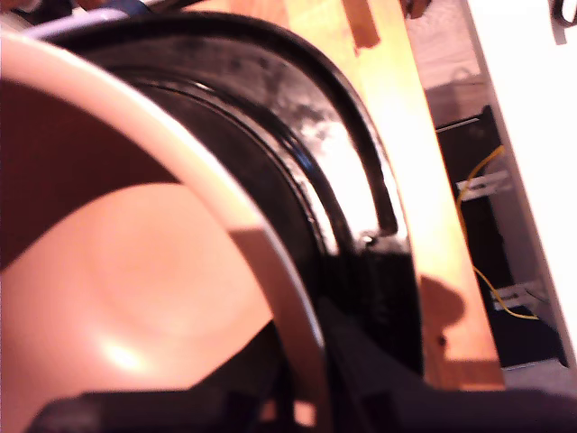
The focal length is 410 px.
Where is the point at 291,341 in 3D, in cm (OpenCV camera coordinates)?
(0.0, 2.8, 9.0)

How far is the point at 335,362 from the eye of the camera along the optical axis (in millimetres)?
95

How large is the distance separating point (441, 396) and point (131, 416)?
43 millimetres

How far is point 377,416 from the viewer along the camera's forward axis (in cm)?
6.4

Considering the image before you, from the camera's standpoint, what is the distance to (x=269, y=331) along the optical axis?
0.11m

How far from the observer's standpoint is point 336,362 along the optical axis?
94 mm

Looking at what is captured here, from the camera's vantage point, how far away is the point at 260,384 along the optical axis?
82 mm

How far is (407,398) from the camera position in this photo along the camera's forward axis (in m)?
0.06

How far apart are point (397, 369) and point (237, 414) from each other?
3.7 cm

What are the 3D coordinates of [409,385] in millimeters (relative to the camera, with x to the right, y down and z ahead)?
(22, 32, 78)

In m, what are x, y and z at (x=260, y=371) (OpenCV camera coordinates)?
(-0.007, 0.033, 0.087)

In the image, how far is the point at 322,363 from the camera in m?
0.09

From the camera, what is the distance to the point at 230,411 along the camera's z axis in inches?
2.43

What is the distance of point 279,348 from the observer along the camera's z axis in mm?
96

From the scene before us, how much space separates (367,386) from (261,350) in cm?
2.8

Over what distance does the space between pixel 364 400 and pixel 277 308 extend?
0.084ft
